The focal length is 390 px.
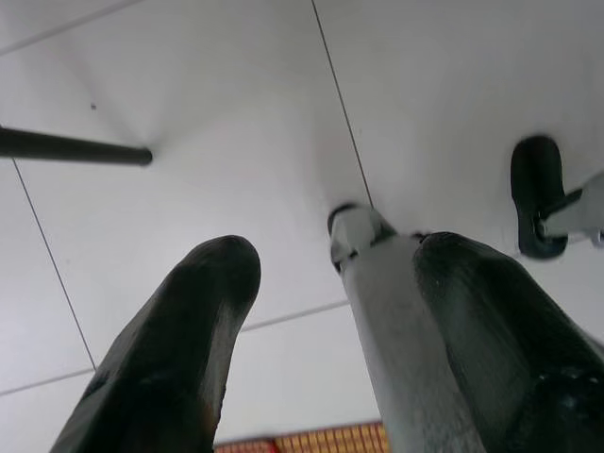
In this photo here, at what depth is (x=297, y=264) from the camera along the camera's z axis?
0.627 m

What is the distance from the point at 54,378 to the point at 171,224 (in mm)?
373

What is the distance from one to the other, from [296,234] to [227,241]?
0.526m

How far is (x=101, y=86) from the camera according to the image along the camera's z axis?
0.595m

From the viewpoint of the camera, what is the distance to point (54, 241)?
0.653 meters

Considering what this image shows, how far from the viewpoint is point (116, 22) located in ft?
1.888

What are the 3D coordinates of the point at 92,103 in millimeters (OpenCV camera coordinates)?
(-336, -195, 600)

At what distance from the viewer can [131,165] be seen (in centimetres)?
57.8

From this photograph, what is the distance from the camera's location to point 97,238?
2.115ft

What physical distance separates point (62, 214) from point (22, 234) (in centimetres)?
8.6

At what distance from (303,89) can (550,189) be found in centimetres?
39.4

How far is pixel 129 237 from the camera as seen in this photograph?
63.7 centimetres

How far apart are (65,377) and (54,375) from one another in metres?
0.022

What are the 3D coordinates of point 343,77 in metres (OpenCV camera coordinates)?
(0.059, -0.227, 0.583)

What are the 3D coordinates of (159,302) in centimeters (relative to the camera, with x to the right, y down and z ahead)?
(-2.6, 1.4, 6.9)

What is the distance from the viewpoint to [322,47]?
1.875ft

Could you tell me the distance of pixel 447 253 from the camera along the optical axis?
0.085 metres

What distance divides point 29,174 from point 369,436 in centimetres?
73.4
